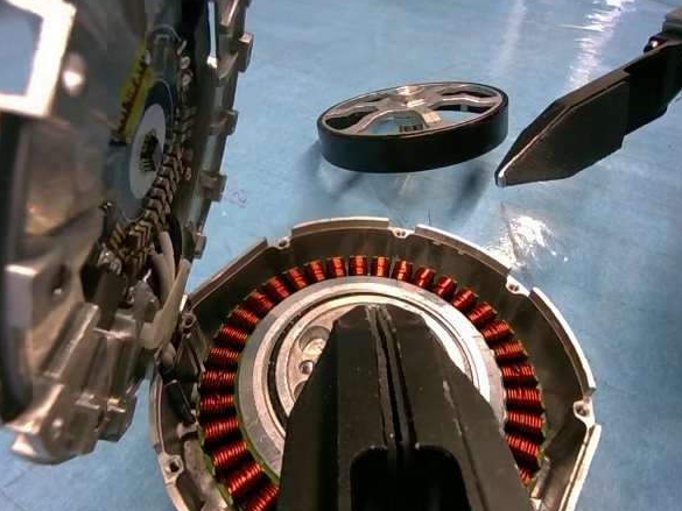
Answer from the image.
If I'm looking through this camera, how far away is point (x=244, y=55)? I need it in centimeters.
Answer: approx. 10.5cm
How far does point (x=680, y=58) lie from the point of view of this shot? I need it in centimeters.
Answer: approx. 14.9cm
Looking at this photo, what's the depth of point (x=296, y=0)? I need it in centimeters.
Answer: approx. 38.5cm
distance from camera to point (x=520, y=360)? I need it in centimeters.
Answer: approx. 11.2cm
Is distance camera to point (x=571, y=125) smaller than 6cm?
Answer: no
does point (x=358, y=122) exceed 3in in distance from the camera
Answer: yes
